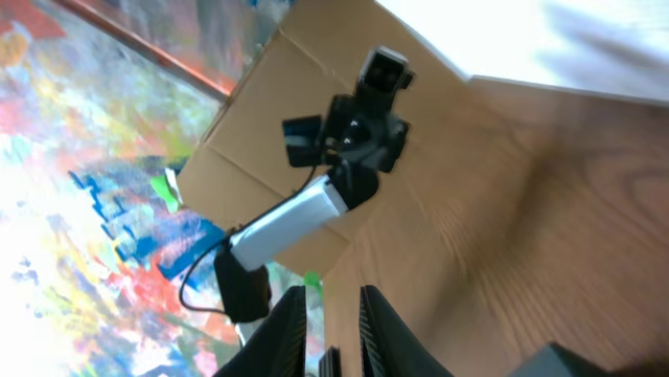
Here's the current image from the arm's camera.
From where the camera is, is point [154, 110] the more distant one compared to point [532, 257]? (yes/no)
yes
What's the camera depth reading for point [297, 184]? Answer in inches.
41.6
Distance of point [214, 319] from the lens? Answer in inches.
49.8
Along the viewing direction, how far away is point [177, 208]? Answer in inches.
43.3
Find the distance between point [635, 176] and the camera. Answer in inches.
16.1
If I'm looking through this camera, how far away is point [602, 320]? Answer in inches.
14.3
